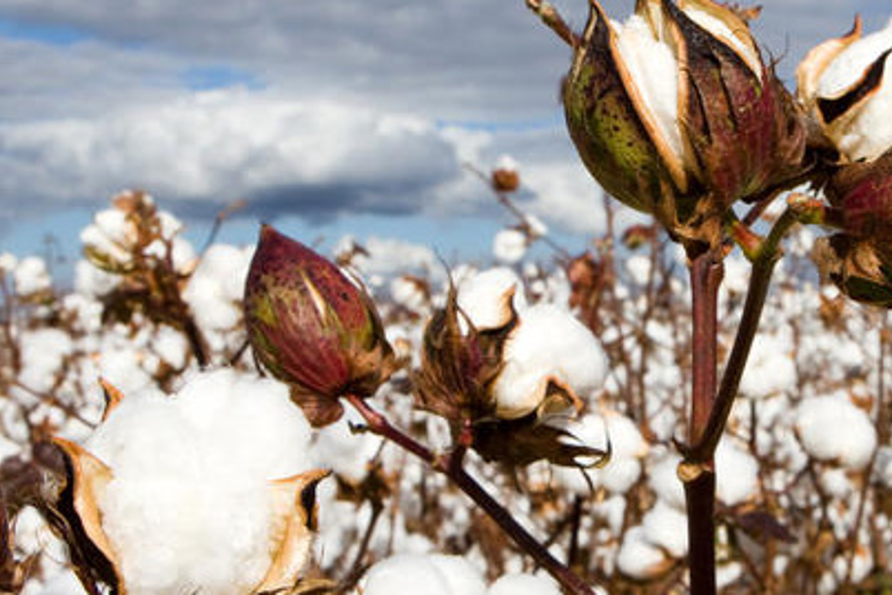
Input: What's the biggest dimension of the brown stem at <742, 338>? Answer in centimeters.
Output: Somewhere around 4.6 cm.
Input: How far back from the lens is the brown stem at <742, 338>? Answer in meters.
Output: 0.299 m.
